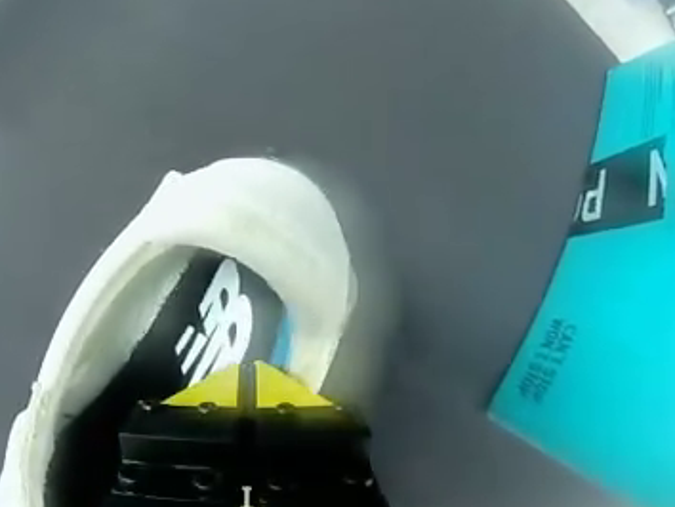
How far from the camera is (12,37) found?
14.1 centimetres

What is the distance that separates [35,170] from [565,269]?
0.30m

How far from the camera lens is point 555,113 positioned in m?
0.23

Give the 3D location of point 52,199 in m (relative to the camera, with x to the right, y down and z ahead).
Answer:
(-0.134, -0.024, 0.156)

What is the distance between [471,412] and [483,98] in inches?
7.31

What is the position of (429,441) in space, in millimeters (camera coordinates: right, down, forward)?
(59, 111, 218)

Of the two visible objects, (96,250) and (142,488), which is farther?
(96,250)

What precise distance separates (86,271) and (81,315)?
0.277ft

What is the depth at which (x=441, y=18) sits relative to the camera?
0.21 meters

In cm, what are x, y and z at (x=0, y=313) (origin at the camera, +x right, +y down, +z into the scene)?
(-16.6, 3.6, 15.0)

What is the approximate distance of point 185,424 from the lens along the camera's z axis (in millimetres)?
72

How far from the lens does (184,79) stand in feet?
0.56

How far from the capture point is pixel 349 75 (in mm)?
194

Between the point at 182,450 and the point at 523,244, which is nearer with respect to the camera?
the point at 182,450

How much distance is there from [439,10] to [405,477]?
0.916 feet

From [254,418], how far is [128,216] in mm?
129

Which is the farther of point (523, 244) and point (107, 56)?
point (523, 244)

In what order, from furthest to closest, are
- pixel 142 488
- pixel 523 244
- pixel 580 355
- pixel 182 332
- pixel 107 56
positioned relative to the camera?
pixel 523 244 > pixel 580 355 > pixel 107 56 > pixel 182 332 > pixel 142 488

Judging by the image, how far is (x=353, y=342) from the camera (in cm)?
20.1

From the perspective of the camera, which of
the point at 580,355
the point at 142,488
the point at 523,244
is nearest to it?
the point at 142,488

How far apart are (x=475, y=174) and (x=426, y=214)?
0.04 metres

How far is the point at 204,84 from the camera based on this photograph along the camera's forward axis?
17.4 centimetres

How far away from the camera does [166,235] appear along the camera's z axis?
0.10 m
